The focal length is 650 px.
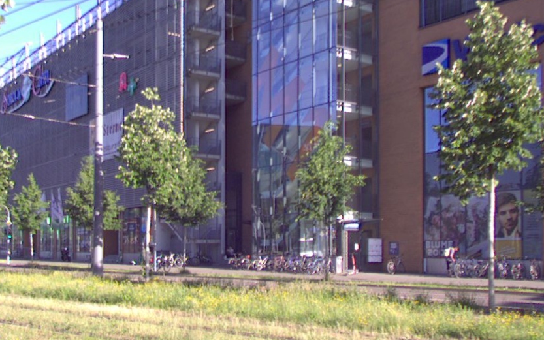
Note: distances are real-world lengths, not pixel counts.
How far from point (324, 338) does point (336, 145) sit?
2029cm

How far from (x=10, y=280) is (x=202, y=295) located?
11066 mm

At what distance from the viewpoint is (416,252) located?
38218mm

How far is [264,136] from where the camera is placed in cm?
4402

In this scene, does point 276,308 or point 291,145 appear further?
point 291,145

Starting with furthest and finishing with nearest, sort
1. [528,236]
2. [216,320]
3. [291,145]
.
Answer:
[291,145], [528,236], [216,320]

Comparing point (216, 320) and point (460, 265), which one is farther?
point (460, 265)

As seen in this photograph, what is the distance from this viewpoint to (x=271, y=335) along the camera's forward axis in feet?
37.4

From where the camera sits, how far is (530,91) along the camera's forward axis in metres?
13.9

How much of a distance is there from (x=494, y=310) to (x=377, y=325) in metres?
4.08

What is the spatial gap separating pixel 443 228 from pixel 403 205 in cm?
281

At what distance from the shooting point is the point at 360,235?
39.4 metres

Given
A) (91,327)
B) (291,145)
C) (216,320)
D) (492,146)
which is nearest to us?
(91,327)

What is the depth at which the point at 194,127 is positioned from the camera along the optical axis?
50.1m

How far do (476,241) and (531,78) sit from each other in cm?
2239

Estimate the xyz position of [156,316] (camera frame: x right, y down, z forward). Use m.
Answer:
(-2.60, 3.19, 14.27)

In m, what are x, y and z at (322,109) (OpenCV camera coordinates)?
(2.94, -3.44, 40.18)

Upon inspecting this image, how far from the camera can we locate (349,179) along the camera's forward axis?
30117 millimetres

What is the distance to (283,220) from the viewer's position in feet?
137

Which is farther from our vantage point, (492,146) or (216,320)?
(492,146)

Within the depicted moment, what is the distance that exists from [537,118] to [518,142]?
569 millimetres

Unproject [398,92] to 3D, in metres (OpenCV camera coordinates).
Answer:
(7.31, -4.32, 40.11)

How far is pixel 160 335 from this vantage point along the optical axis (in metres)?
11.2
